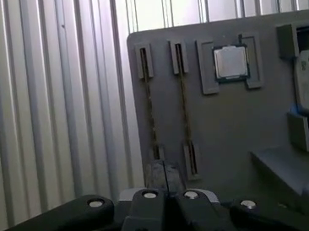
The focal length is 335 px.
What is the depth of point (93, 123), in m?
0.37
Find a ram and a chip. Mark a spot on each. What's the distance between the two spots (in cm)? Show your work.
Ram: pixel (185, 110), depth ≈ 35.4 cm
Chip: pixel (231, 63), depth ≈ 34.4 cm
Gap across the image ≈ 6.8 cm
Depth gap = 35.4 - 34.4 = 1.0 cm
Straight-line distance = √(gap across the image² + depth gap²) = √(6.8² + 1.0²) = 6.9 cm
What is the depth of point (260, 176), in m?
0.36
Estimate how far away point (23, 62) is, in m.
0.37
